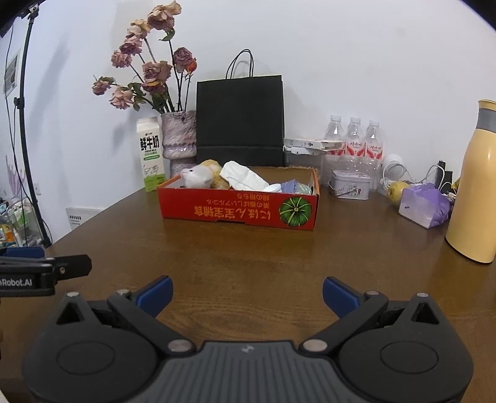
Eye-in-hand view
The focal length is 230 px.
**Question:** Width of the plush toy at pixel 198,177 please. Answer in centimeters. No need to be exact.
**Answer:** 6

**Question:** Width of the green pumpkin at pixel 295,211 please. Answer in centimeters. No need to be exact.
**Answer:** 6

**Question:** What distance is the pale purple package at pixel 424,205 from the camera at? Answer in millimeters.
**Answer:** 412

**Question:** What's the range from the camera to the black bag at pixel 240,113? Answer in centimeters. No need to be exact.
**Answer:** 58

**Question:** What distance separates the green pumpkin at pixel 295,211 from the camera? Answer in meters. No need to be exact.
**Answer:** 0.41

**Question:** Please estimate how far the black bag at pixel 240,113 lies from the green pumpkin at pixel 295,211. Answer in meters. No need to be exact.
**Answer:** 0.34

